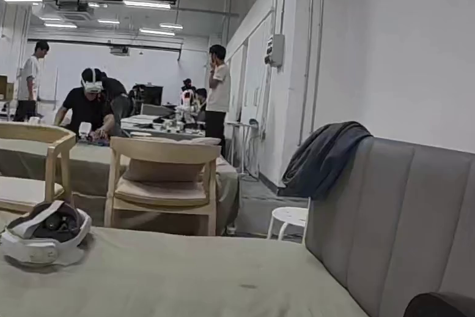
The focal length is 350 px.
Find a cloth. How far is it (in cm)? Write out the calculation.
Pixel: (318, 160)
Endpoints: (293, 195), (349, 121)
Size in pixels = sqrt((349 - 293)^2 + (195 - 121)^2) = 93 px
Physical size ≈ 25.1 cm
Distance = focal length * physical size / size in pixels = 350 * 25.1 / 93 = 94.5 cm
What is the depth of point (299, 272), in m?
0.860
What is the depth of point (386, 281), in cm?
59.2
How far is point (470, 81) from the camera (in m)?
1.792
